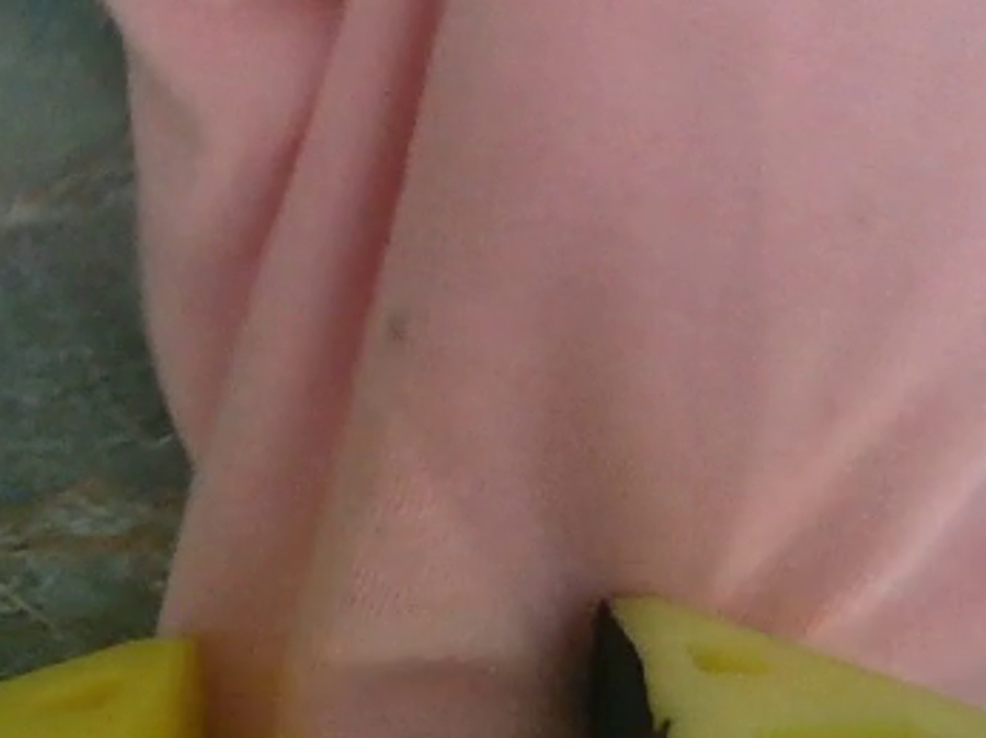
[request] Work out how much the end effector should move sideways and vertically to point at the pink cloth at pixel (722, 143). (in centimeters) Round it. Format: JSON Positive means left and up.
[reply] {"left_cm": -3, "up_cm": 3}
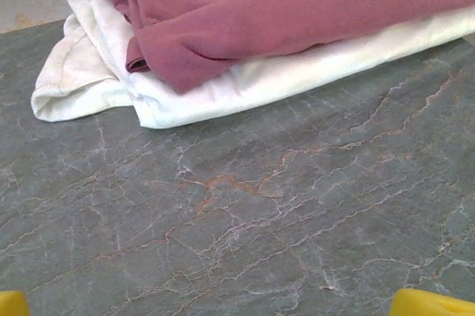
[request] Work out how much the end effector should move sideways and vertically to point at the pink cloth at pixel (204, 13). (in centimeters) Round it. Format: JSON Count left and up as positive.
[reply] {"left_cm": 0, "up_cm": 6}
